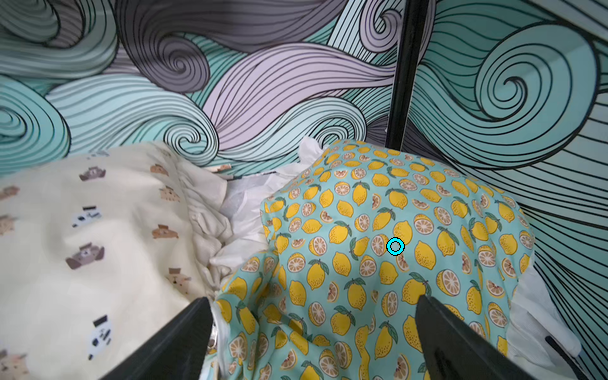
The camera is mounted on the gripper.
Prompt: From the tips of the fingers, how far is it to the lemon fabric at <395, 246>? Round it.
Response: About 0.16 metres.

